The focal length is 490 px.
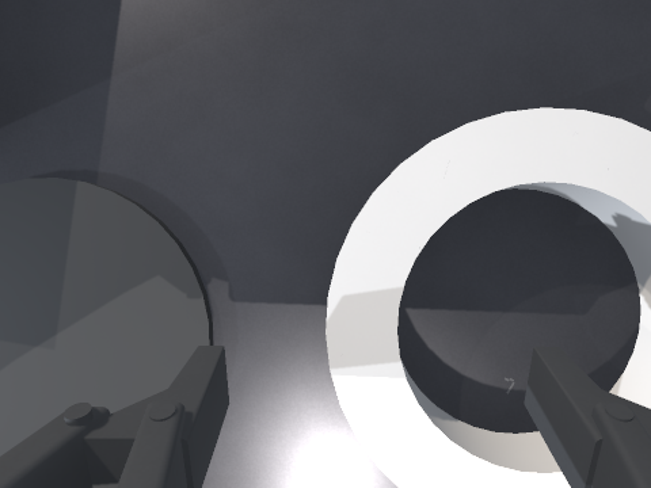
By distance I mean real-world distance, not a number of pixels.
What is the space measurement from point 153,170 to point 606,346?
0.15m

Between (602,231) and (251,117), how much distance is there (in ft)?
0.37

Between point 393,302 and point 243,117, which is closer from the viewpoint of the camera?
point 393,302

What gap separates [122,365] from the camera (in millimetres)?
153

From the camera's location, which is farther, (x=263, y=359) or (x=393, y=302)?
(x=263, y=359)

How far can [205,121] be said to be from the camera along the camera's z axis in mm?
152

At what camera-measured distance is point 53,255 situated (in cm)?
15.3

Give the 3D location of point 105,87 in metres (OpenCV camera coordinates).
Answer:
(-0.068, -0.049, 0.153)

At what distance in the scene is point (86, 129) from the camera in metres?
0.15

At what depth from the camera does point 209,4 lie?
15.0 cm

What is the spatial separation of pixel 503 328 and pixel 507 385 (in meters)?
0.02

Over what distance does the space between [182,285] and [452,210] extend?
0.274 ft

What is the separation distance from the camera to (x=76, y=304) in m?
0.15

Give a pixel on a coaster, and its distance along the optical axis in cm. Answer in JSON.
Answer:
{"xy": [45, 312], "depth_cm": 15.4}

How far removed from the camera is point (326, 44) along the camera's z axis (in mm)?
148

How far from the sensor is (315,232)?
0.15 meters

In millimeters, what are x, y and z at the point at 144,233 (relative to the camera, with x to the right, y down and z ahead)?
(-55, -3, 150)
